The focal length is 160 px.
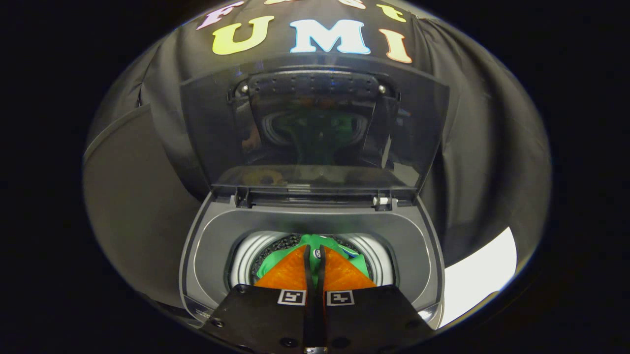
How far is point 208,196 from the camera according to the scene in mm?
226

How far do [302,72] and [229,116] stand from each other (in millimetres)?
101

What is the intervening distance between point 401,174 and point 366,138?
8.8 cm

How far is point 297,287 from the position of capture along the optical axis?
0.243 ft

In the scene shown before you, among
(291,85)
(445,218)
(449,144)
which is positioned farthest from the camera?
(445,218)

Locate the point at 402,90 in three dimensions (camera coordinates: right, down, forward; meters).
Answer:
(0.093, -0.118, 0.131)

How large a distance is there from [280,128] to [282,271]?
0.527 ft

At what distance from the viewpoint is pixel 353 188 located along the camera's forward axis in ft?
0.761

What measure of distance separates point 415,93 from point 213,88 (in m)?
0.233

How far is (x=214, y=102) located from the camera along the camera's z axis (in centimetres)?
13.7

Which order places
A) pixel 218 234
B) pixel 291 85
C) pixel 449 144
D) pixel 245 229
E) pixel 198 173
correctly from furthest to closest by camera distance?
pixel 198 173 > pixel 449 144 > pixel 245 229 > pixel 218 234 > pixel 291 85

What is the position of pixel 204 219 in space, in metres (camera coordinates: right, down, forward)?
(-0.182, 0.065, 0.205)

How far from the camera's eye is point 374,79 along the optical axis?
0.126 m

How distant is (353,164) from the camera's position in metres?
0.204

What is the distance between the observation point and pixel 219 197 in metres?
0.241

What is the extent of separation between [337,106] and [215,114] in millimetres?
145

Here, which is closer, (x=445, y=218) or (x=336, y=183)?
(x=336, y=183)

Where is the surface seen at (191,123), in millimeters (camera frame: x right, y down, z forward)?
(-171, -93, 150)

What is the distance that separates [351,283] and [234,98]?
0.221m

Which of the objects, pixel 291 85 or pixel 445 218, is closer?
pixel 291 85

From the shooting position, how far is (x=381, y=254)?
24.1cm

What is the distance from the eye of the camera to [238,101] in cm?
14.0
